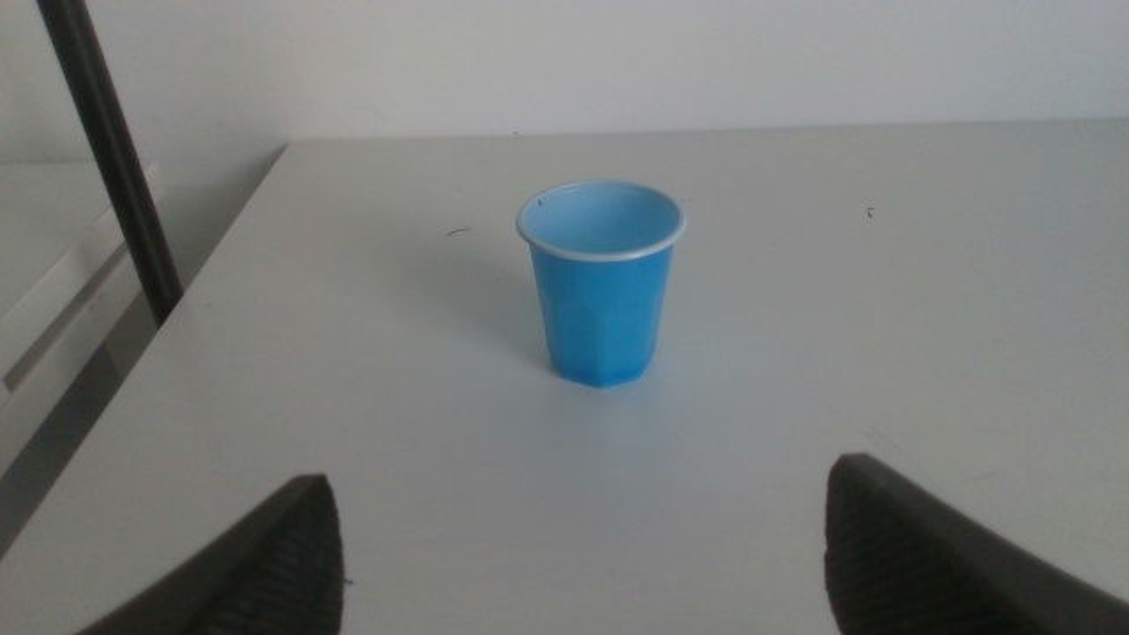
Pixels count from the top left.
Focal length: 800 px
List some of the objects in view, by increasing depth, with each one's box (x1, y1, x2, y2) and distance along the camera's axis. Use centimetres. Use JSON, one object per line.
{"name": "black metal pole", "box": [39, 0, 183, 325], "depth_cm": 37.2}
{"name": "blue paper cup", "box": [517, 180, 686, 386], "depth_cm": 39.4}

